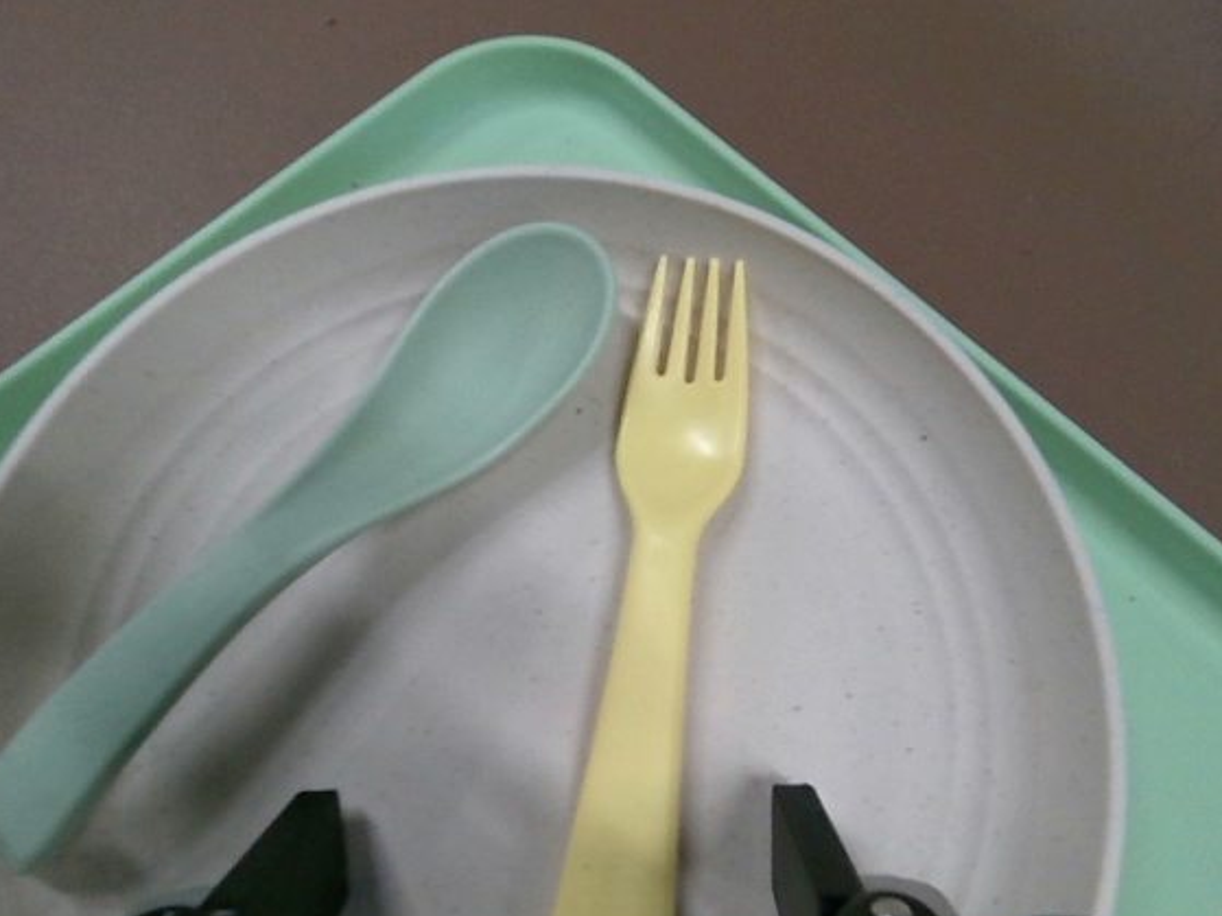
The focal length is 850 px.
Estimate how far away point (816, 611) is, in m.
0.164
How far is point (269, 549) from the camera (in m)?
0.147
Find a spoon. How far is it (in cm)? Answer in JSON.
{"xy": [512, 324], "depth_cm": 16.7}
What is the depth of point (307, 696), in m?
0.158
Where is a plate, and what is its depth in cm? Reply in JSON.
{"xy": [901, 656], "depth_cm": 16.0}
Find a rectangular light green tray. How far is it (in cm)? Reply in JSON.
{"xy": [1212, 641], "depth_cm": 16.8}
